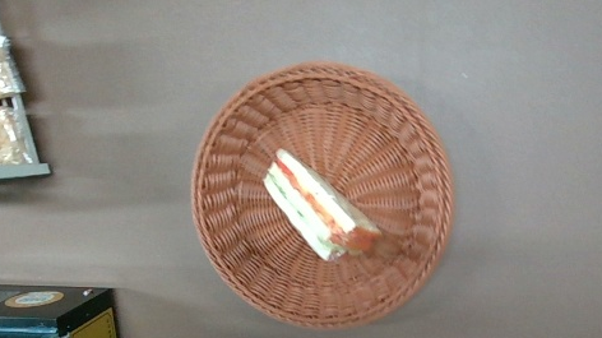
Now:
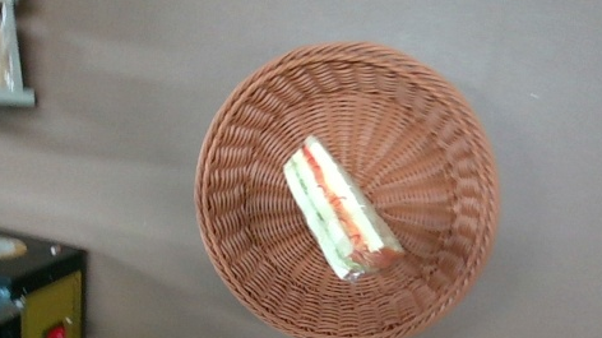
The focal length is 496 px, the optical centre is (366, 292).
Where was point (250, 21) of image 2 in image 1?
[213, 66]
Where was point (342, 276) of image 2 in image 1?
[326, 258]
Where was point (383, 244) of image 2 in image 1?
[355, 224]
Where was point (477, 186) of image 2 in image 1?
[430, 162]
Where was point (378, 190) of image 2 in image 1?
[348, 184]
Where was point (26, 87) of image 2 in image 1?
[41, 161]
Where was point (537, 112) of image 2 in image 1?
[470, 89]
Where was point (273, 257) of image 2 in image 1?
[271, 261]
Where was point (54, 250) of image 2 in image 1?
[86, 292]
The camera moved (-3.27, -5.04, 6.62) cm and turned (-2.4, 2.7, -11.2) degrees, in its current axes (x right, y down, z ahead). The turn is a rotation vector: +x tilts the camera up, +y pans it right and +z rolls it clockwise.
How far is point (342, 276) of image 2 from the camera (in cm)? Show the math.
In image 1: (326, 258)
Lens distortion: small
Corrected for the turn = (326, 258) rotated by (2.4, -2.7, 11.2) degrees = (312, 227)
Shift in y = 227 - 276 = -49 px
Pixels from centre = 227 - 292 = -65 px
Depth = (focal length * move down - pixels from centre * move ahead) / shift = (496 * (-5.04) - (-65) * 6.62) / (-49) = (-2499.84 - (-430.3)) / (-49) = -2069.54 / (-49) = 42.2 cm
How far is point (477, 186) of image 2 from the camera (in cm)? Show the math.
In image 1: (430, 162)
Lens distortion: small
Corrected for the turn = (430, 162) rotated by (2.4, -2.7, 11.2) degrees = (433, 153)
Shift in x = 433 - 477 = -44 px
Pixels from centre = 433 - 366 = 67 px
Depth = (focal length * move right - pixels from centre * move ahead) / shift = (496 * (-3.27) - 67 * 6.62) / (-44) = (-1621.92 - 443.54) / (-44) = -2065.46 / (-44) = 46.9 cm
